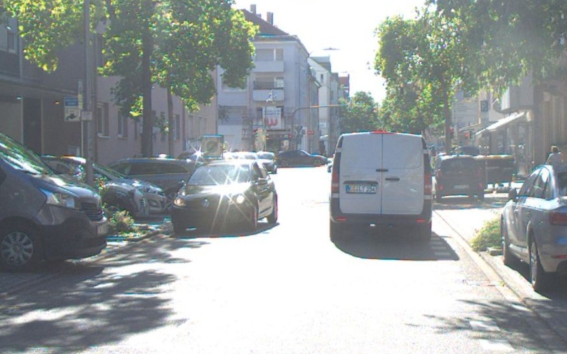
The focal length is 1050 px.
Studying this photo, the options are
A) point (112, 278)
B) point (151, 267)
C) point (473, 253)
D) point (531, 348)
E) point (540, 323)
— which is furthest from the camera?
point (473, 253)

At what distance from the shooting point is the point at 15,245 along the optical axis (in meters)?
14.6

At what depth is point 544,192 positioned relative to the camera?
12.7 metres

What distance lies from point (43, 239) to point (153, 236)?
620cm

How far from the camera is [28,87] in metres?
36.2

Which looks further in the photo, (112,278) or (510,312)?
(112,278)

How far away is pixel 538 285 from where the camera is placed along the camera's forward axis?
1234 cm

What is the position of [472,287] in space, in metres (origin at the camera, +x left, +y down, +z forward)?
(-2.24, 1.26, 12.38)

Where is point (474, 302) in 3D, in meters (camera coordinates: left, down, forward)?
(-2.03, 1.27, 11.08)

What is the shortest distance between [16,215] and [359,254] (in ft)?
16.7

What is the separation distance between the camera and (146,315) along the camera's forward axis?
34.3 feet

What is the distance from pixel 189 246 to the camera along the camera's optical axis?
18189mm

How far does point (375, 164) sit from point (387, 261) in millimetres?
3232

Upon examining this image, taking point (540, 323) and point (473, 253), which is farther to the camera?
point (473, 253)

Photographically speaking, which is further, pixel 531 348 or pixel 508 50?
pixel 508 50

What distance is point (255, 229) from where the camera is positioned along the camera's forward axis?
21.9 m

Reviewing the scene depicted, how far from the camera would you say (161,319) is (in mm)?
10233

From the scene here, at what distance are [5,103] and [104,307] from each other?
1259 inches

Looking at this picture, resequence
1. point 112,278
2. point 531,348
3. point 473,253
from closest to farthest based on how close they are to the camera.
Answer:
point 531,348 < point 112,278 < point 473,253

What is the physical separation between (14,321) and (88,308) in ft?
3.01

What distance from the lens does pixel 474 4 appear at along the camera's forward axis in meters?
17.0

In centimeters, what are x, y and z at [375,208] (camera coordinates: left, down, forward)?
(-159, 52, 1807)

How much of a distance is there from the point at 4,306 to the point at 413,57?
29049 mm
